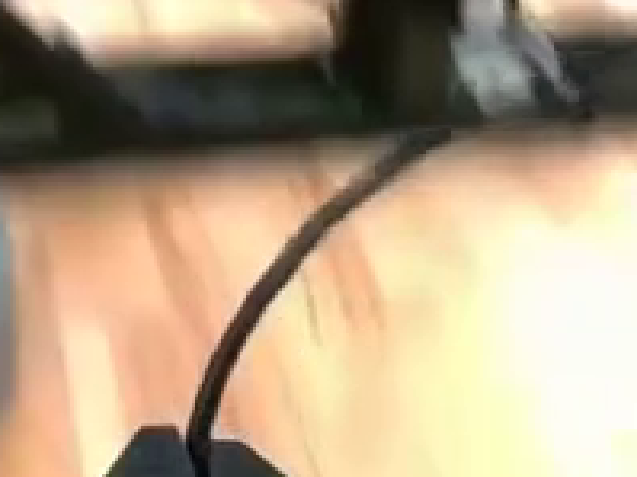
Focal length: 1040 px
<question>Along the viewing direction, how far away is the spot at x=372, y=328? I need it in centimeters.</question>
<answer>41.1 centimetres</answer>
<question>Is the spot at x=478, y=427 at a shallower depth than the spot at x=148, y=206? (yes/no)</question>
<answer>Yes</answer>
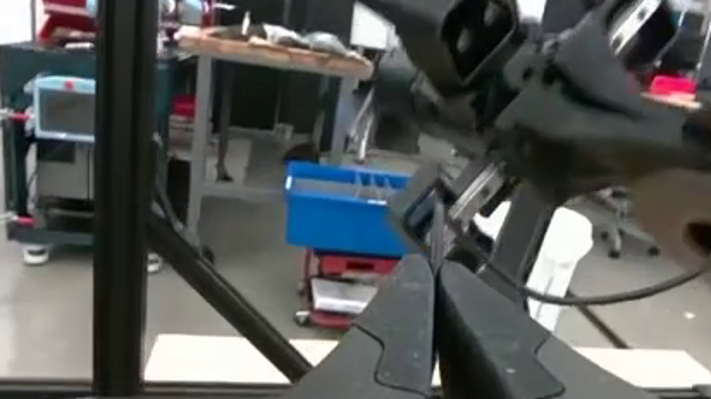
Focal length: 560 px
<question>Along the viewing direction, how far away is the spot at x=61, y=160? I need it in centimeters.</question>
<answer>226.9 centimetres</answer>
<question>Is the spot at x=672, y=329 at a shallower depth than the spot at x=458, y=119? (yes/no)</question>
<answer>No</answer>
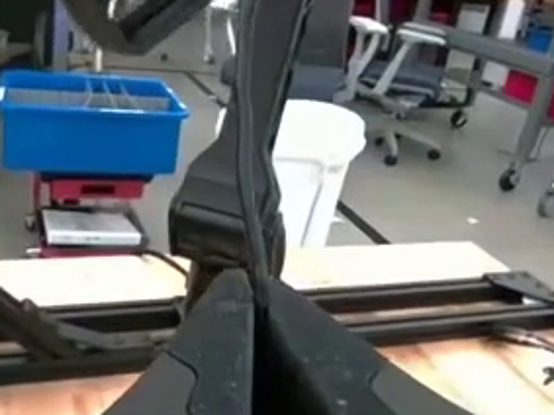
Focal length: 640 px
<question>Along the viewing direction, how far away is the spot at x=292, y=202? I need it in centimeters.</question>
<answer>178.7 centimetres</answer>
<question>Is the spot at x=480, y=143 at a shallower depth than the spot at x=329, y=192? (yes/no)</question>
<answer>No</answer>
